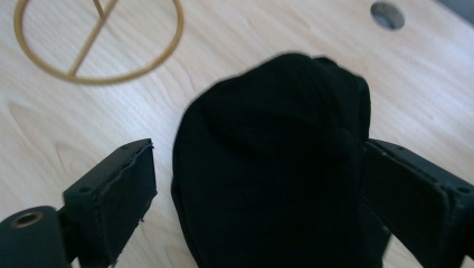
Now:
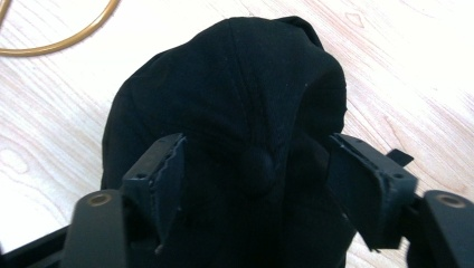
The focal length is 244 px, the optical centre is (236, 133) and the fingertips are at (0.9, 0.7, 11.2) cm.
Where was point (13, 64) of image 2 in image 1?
[90, 91]
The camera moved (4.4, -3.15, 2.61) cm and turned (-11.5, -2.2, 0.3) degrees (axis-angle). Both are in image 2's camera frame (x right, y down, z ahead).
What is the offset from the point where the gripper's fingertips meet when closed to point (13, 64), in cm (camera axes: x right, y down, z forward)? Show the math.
In image 1: (90, 91)
Lens distortion: small
Corrected for the turn = (90, 91) rotated by (11.5, 2.2, -0.3) degrees = (94, 40)
Parallax in x = 94 − 13 = 81 px
Pixels from centre = 94 − 236 = -142 px
Depth = (focal length × move right − pixels from centre × move ahead) ÷ parallax = (244 × 4.4 − (-142) × 2.61) ÷ 81 = (1073.6 − (-370.62)) ÷ 81 = 1444.22 ÷ 81 = 17.8 cm
Right of the camera = (x − centre x) × depth ÷ focal length = (13 − 236) × 17.8 ÷ 244 = -16.3 cm
Down from the camera = (y − centre y) × depth ÷ focal length = (64 − 133) × 17.8 ÷ 244 = -5.0 cm
Offset = (right, down, depth) − fingertips = (-16.3, -5.0, 17.8) − (0.9, 0.7, 11.2) = (-17.2, -5.7, 6.6) cm
Is that point where the fingertips would close? no
